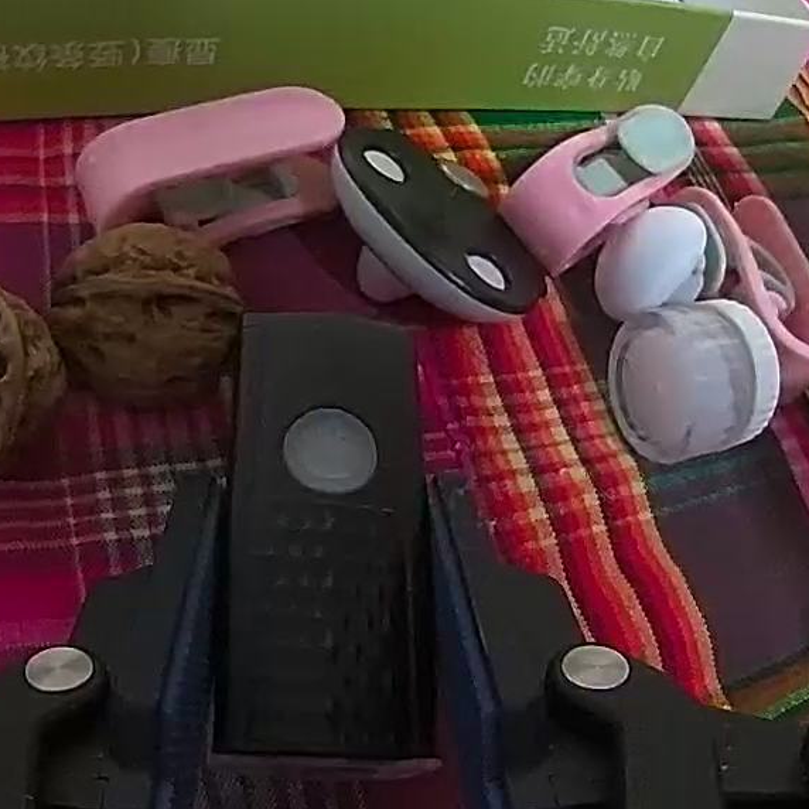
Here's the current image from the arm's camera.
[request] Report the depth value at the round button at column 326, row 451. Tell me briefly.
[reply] The round button at column 326, row 451 has a depth from the camera of 11.5cm.
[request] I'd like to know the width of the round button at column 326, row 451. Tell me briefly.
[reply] The true width of the round button at column 326, row 451 is 1.2cm.
